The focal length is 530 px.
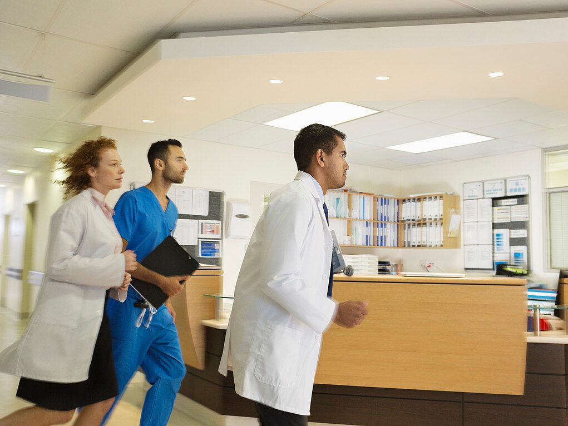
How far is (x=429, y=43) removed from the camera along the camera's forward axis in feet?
10.4

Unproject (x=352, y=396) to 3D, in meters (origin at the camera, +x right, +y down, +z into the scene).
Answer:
(0.43, 1.15, 3.32)

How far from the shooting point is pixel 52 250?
2085mm

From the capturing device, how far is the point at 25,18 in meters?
3.57

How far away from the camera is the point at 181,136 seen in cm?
614

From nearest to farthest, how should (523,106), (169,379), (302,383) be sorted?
1. (302,383)
2. (169,379)
3. (523,106)

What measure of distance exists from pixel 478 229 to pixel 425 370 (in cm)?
442

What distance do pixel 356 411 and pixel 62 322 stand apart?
1998 millimetres

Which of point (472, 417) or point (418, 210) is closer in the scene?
point (472, 417)

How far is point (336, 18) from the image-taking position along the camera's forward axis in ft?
11.1

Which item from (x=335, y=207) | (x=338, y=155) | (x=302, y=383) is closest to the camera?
(x=302, y=383)

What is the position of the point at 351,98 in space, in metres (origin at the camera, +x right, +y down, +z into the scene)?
(0.55, -0.93, 4.29)

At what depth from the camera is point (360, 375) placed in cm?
324

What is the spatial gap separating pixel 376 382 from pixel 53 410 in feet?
6.17

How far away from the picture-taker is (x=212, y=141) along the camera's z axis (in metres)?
6.53

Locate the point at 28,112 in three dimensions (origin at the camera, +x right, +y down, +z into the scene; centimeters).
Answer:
(-281, -110, 589)

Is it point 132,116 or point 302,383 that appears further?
point 132,116

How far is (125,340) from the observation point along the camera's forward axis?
249cm

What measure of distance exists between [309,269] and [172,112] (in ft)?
11.9

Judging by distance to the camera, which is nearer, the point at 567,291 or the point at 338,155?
the point at 338,155

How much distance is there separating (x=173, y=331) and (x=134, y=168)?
11.7 ft

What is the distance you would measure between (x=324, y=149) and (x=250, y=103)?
2.74m

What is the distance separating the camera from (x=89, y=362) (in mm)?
2085
